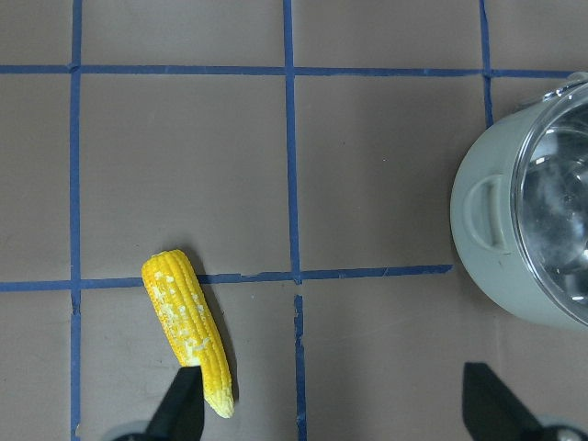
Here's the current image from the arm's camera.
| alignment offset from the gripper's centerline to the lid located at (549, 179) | 27.0 centimeters to the right, 6.9 centimeters up |
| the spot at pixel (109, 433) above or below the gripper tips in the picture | below |
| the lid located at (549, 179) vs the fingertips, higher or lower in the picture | higher |
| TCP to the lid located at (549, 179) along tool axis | 33.0 centimeters |
